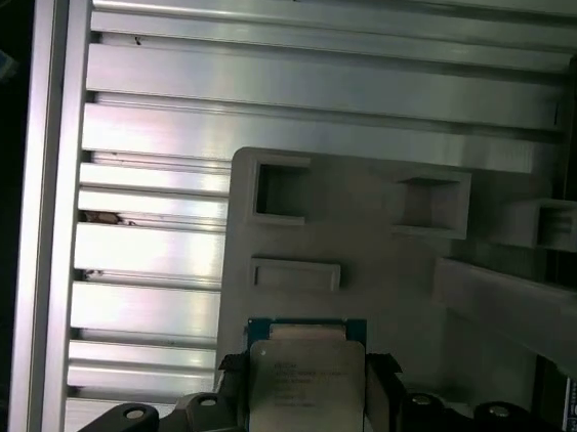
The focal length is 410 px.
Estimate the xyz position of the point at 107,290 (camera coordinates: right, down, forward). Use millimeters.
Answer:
(-122, 50, 269)

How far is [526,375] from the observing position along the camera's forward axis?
27.7 cm

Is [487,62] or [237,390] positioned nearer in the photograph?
[237,390]

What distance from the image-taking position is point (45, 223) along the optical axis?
0.27m

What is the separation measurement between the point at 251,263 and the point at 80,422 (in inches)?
6.36

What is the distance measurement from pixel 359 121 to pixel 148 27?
0.15 m

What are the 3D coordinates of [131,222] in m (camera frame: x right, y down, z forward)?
(-0.106, 0.004, 0.271)

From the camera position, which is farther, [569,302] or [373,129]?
[373,129]

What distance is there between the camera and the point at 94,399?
27.2cm

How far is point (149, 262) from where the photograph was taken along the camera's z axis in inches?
10.64

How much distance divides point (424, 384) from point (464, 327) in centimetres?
4.7

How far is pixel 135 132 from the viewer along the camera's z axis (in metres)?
0.27

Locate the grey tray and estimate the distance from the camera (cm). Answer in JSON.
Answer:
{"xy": [397, 270], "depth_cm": 27.1}

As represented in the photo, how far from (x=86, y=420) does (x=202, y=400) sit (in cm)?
21.5

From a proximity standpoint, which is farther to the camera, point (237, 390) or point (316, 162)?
point (316, 162)

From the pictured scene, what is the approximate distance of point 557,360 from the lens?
0.15 metres

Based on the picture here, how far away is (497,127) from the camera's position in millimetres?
278

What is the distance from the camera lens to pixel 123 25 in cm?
26.4

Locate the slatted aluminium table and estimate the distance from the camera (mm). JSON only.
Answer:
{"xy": [161, 241], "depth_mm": 270}
